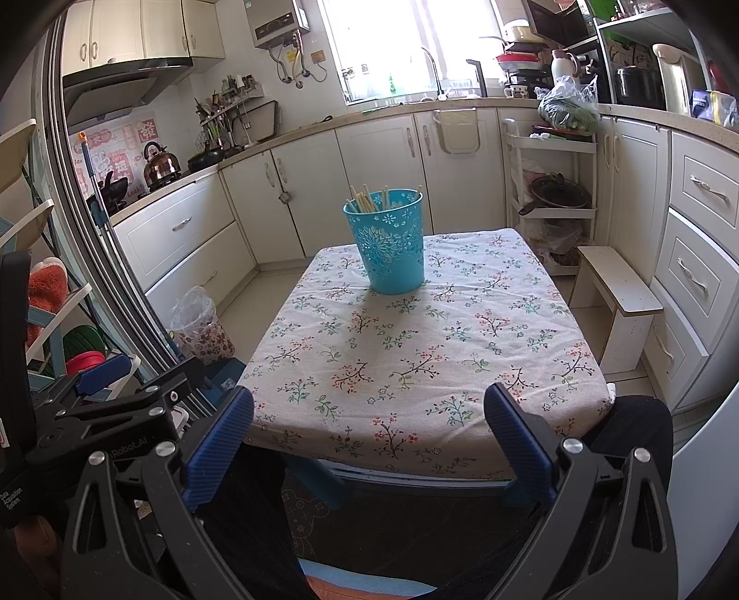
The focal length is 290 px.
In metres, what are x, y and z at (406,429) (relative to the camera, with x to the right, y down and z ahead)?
(0.039, 0.128, 0.283)

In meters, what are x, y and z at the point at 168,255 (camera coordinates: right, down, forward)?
(-0.950, -0.256, 1.077)

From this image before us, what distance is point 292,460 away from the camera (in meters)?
0.44

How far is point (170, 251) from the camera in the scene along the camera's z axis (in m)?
1.09

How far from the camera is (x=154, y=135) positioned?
1231 mm

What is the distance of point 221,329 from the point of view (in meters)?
1.09

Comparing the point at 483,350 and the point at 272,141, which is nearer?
the point at 483,350

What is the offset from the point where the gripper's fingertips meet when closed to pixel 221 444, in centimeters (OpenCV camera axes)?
(-5.2, 1.1, -4.8)

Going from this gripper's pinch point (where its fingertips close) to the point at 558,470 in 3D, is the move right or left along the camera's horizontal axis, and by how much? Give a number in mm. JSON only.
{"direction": "right", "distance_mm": 55}

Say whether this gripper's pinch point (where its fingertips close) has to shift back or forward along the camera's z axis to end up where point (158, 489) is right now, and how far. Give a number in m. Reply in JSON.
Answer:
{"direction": "back", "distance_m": 0.082}

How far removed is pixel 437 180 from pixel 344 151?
45.4 cm

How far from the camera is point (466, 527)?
0.47 meters

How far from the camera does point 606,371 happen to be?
2.187ft

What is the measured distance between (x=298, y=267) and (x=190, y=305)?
787 millimetres

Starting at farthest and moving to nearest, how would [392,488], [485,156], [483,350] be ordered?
1. [485,156]
2. [392,488]
3. [483,350]

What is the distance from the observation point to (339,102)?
4.823 ft

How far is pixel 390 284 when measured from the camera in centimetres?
48.9

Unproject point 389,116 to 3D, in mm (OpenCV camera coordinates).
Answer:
(85, -851, 1045)

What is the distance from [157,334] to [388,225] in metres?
0.64

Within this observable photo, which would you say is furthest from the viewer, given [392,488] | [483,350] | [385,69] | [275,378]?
[385,69]

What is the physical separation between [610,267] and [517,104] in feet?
2.55

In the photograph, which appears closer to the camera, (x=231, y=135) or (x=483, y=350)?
(x=483, y=350)

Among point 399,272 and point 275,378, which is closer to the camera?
point 275,378

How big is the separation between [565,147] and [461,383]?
98.7cm

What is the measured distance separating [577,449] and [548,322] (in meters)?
0.35

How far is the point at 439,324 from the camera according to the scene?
0.41 m

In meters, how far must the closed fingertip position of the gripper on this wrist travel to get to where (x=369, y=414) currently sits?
0.20
